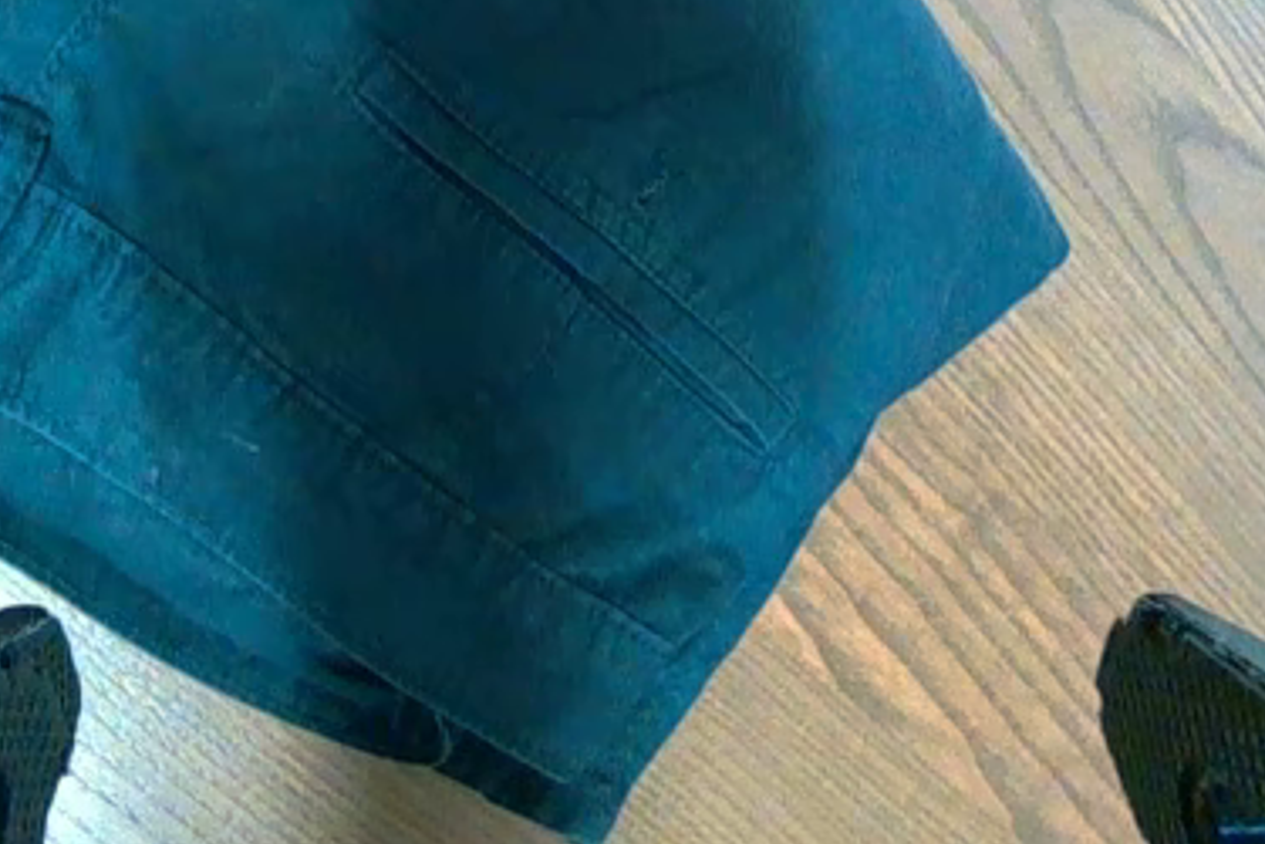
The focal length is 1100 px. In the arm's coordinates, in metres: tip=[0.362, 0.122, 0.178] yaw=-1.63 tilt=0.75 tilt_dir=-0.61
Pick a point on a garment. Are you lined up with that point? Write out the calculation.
Garment: at (339, 150)
Going straight down, the gripper lands at: (262, 537)
Gap right in the picture ≈ 0.007 m
Gap up in the picture ≈ 0.081 m
Picture right, in the arm's axes = (cos(yaw), sin(yaw)) = (cos(-1.63), sin(-1.63)) = (-0.059, -0.998)
Picture up, in the arm's axes = (-sin(yaw), cos(yaw)) = (0.998, -0.059)
Move = gap right × picture right + gap up × picture up = 0.007 × (-0.059, -0.998) + 0.081 × (0.998, -0.059) = (0.080, -0.012) m
Target = tip + move = (0.362, 0.122) + (0.080, -0.012) = (0.442, 0.110) m
Length of the move = √(0.080² + (-0.012)²) = 0.081 m
Lined up (within 0.02 m)? 0.081 ≥ 0.02, so no
